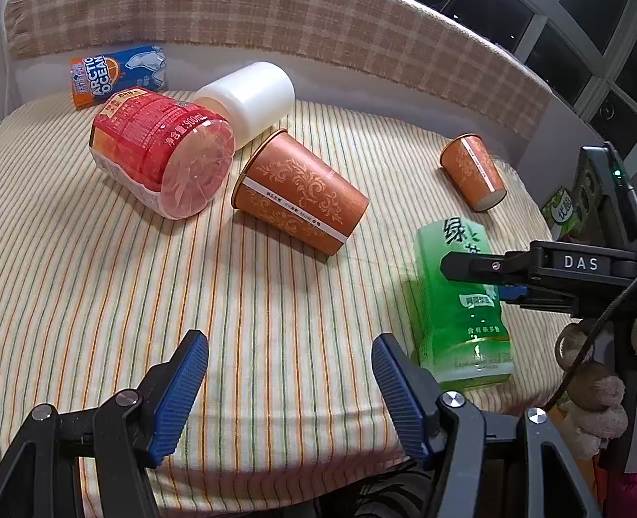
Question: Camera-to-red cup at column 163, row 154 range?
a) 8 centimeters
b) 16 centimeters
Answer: b) 16 centimeters

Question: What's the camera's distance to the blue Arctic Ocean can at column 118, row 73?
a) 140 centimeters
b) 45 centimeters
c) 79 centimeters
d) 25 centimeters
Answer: d) 25 centimeters

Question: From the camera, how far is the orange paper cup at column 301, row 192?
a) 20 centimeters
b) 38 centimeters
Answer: a) 20 centimeters

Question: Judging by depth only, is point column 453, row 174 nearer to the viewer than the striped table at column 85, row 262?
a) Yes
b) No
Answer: b) No

